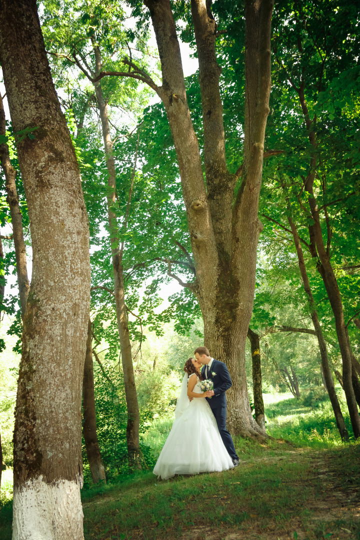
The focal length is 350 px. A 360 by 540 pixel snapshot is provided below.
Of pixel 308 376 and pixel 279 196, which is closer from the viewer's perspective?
pixel 279 196

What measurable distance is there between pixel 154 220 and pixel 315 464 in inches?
349

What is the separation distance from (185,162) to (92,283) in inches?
362

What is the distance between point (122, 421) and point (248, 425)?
7.12 metres

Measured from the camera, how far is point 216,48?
477 inches

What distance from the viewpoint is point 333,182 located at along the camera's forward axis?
36.6ft

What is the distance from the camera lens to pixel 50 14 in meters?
12.0

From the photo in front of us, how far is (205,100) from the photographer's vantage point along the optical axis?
859cm

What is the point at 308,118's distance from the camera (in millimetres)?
10727

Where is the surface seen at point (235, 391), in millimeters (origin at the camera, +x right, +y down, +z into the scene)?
(1158, 2530, 7227)

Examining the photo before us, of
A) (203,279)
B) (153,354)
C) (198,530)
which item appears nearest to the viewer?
(198,530)

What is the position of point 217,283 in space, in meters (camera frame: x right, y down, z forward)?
(0.80, 0.30, 7.51)

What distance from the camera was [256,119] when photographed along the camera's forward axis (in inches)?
293

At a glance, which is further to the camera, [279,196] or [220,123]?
[279,196]

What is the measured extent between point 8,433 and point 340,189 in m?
22.9

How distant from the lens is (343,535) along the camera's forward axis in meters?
2.75

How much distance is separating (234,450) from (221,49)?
40.4ft

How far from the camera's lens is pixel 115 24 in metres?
10.8

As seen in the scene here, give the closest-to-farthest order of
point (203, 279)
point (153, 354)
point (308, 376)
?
point (203, 279)
point (153, 354)
point (308, 376)

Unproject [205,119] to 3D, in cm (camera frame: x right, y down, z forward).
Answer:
(62, -372, 858)

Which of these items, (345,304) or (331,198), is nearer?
(331,198)

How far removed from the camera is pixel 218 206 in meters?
8.00

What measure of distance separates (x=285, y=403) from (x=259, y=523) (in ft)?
129
